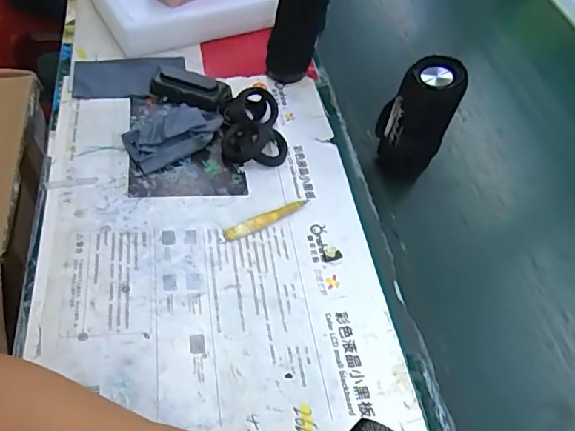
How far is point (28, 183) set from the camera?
2.125ft

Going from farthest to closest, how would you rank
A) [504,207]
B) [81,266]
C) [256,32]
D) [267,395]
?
[256,32] → [504,207] → [81,266] → [267,395]

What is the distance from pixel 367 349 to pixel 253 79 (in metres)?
0.441

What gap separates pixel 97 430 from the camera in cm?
31.8

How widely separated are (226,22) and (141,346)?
1.804ft

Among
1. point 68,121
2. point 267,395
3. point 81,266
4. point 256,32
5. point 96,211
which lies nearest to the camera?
point 267,395

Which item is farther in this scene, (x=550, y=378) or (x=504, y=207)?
(x=504, y=207)

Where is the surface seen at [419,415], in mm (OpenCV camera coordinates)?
(120, 186, 454)

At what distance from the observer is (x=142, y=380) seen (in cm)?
41.9

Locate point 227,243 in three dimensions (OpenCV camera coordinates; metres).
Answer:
(-0.069, 0.032, 0.537)

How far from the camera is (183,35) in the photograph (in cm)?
76.3

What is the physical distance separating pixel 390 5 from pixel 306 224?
653 millimetres

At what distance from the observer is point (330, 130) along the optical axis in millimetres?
684

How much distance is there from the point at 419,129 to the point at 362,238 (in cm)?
15.0

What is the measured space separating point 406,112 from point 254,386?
361mm

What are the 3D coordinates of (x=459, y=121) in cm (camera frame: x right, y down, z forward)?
(23.9, -13.1, 75.0)

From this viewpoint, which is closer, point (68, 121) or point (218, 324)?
point (218, 324)

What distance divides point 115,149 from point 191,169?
0.103 m

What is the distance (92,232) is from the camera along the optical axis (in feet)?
1.687

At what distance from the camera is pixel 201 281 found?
0.503m

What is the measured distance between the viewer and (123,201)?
55.0 centimetres

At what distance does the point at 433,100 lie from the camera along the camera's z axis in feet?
1.906

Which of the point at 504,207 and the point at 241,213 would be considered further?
the point at 504,207
